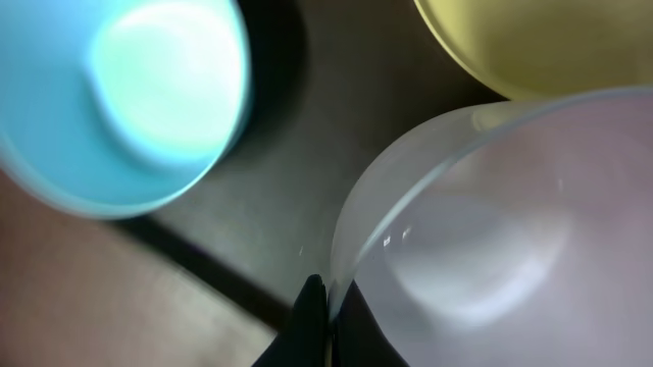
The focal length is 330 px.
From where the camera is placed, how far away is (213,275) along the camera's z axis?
7.32 inches

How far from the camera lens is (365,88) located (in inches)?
6.82

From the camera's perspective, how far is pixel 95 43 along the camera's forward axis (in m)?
0.172

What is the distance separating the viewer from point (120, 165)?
0.570ft

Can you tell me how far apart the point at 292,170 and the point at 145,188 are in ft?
0.238

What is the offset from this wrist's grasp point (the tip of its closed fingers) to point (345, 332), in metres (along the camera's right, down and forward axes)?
(0.005, -0.005, -0.029)

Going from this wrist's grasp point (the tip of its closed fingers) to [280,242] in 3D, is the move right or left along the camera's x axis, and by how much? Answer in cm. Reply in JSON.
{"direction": "left", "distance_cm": 2.4}

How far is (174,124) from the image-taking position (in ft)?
0.578

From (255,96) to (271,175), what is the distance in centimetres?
4.3

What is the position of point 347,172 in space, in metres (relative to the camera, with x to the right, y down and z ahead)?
(0.013, -0.005, 0.177)

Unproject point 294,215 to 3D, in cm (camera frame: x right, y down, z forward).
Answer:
(-1.6, 1.8, 18.0)

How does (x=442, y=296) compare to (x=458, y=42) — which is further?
(x=458, y=42)

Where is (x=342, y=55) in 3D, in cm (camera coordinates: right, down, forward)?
(1.0, -6.6, 17.3)

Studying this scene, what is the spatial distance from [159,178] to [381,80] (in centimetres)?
12.5

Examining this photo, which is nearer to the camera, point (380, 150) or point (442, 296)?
point (442, 296)

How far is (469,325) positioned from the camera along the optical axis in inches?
5.42

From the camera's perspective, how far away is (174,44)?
0.172m

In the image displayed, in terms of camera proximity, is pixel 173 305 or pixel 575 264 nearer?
pixel 575 264

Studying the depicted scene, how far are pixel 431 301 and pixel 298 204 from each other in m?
0.081

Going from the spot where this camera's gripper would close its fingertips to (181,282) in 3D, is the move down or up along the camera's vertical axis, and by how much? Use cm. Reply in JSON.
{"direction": "down", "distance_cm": 2.3}

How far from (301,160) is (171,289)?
0.107 m

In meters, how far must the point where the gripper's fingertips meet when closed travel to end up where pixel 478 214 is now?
0.086

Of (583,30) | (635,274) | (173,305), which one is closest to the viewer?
(635,274)

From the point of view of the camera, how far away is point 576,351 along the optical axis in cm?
12.7

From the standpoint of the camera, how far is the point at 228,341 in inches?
7.50

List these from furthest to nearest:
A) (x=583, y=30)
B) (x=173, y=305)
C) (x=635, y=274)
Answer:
(x=173, y=305)
(x=583, y=30)
(x=635, y=274)

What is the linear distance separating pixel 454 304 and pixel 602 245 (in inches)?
2.34
